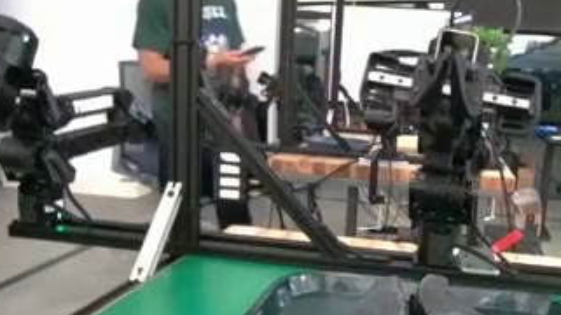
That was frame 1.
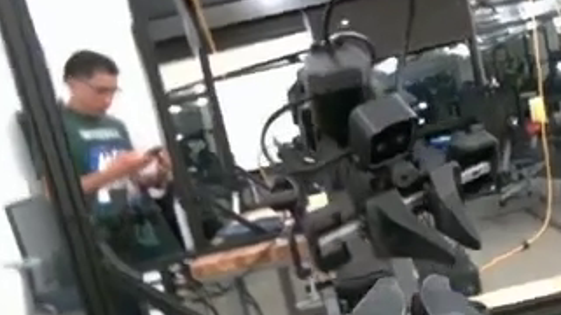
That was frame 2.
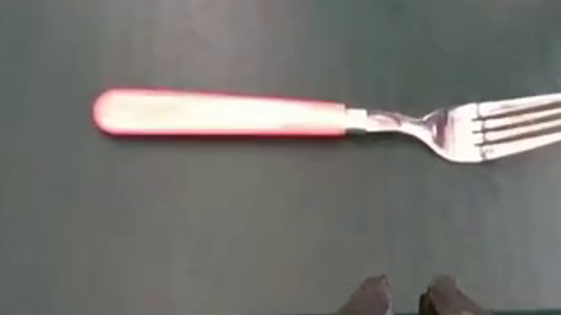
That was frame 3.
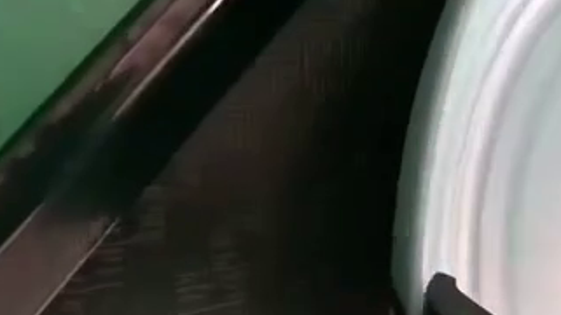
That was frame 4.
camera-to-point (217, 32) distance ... 11.6 centimeters.
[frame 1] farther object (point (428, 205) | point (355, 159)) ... Point (355, 159).
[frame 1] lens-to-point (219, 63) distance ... 238.1 centimeters.
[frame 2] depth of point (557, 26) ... 473.4 centimeters.
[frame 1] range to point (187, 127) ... 85.1 centimeters.
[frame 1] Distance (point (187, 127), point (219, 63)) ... 156.8 centimeters.
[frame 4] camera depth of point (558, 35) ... 12.1 centimeters.
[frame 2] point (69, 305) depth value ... 364.4 centimeters.
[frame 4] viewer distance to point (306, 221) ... 12.4 centimeters.
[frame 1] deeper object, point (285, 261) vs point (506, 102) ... Point (285, 261).
